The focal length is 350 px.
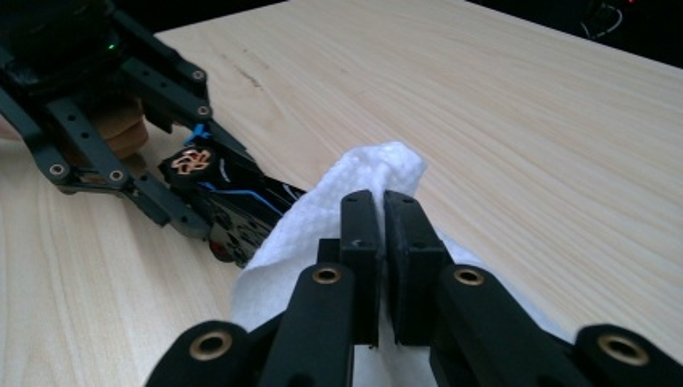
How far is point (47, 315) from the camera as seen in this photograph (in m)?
0.17

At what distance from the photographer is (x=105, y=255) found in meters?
0.20

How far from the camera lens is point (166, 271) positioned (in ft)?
0.62

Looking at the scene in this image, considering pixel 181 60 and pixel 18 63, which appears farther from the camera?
pixel 181 60

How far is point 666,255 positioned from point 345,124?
0.703ft

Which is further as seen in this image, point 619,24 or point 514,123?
point 619,24

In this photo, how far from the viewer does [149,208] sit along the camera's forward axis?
16.5 cm

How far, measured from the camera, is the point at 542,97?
30.2 centimetres

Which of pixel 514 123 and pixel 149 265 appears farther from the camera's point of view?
pixel 514 123

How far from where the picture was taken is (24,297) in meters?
0.18

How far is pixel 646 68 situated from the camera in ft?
1.09

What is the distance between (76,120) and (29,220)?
0.11m

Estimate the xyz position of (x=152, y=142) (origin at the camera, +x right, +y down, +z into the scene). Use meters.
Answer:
(-0.147, -0.039, 0.272)

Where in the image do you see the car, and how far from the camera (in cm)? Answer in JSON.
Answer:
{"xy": [234, 210], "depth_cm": 14.6}

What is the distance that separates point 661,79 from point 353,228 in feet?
1.28

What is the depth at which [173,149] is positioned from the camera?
0.27 m

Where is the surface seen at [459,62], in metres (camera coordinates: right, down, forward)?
(0.120, -0.133, 0.353)

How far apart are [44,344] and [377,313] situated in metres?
0.18
